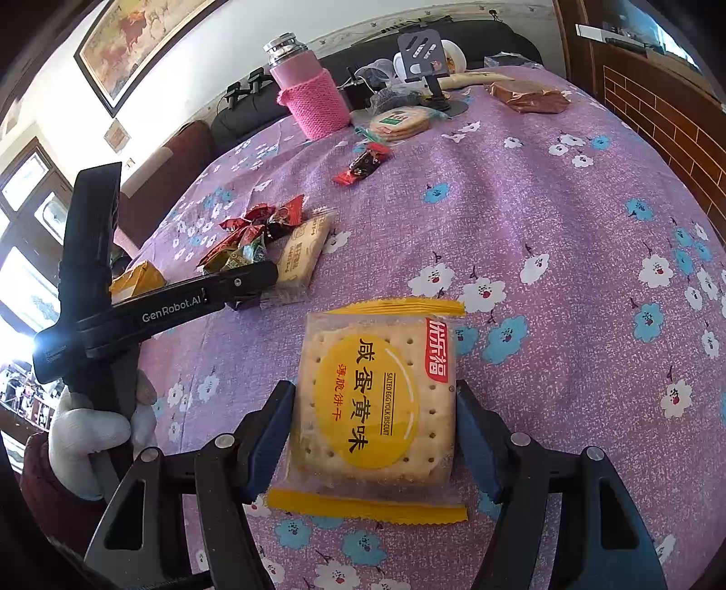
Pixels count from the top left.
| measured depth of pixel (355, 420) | 101 mm |
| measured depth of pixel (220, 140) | 1273 mm |
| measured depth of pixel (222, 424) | 161 mm |
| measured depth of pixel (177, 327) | 243 mm |
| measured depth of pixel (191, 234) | 361 mm |
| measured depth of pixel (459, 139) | 230 mm |
